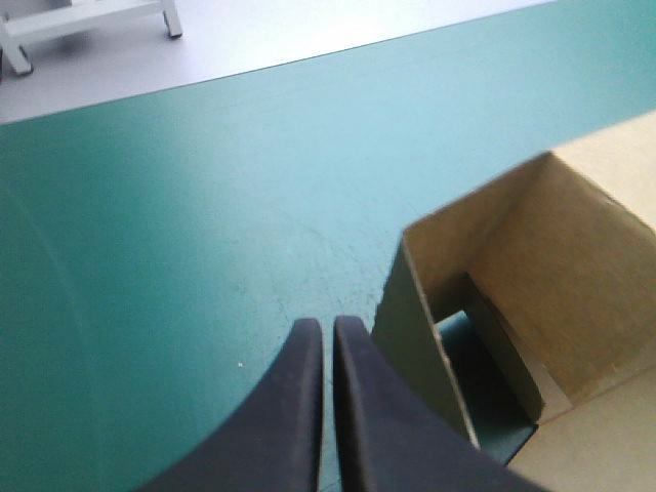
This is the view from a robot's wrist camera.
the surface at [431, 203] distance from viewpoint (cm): 50
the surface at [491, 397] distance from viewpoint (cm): 39
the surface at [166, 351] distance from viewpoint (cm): 41
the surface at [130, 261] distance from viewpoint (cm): 46
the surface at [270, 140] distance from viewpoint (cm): 56
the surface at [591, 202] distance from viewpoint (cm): 28
